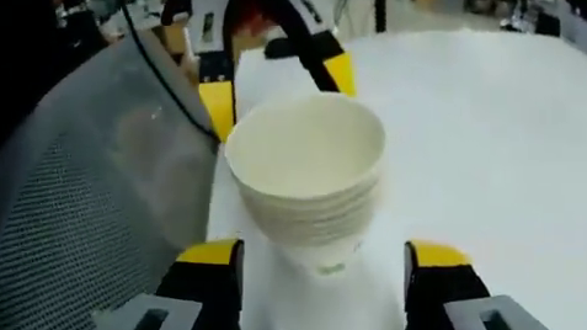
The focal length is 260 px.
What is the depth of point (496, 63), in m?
0.472
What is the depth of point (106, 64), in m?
0.193
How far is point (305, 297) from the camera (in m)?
0.158
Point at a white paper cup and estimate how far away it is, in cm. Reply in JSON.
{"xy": [330, 137], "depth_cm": 14.1}
